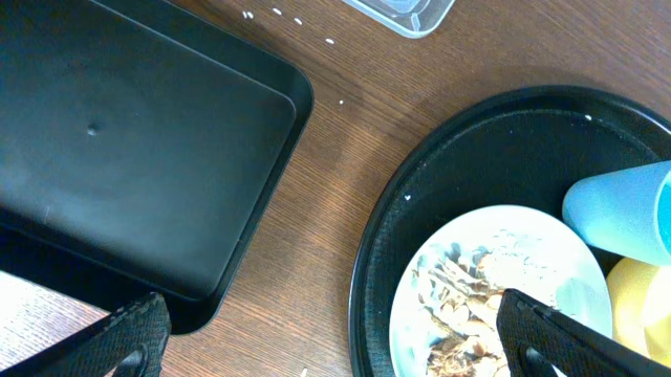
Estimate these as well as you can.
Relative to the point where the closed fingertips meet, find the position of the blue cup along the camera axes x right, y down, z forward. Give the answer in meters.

[0.198, -0.018, 0.142]

